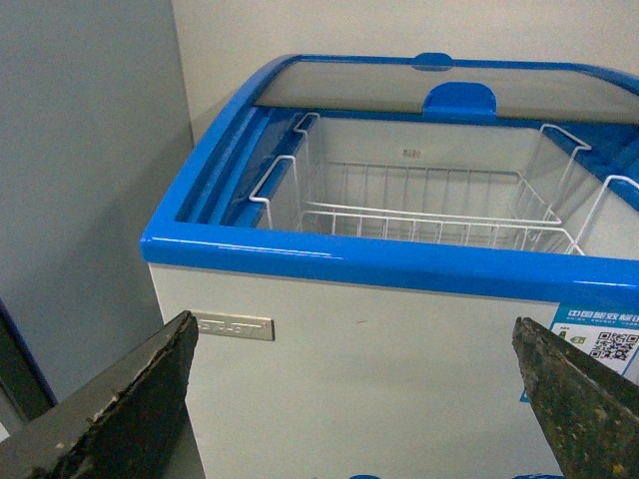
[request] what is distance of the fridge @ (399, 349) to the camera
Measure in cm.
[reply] 31.2 centimeters
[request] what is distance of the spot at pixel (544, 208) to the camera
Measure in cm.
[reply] 64.1 centimeters
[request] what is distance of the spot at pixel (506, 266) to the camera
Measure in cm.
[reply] 26.8 centimeters
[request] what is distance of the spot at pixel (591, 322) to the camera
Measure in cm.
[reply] 27.9 centimeters
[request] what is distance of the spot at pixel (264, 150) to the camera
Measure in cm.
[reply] 48.0 centimeters
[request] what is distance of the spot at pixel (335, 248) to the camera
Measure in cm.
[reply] 27.9 centimeters
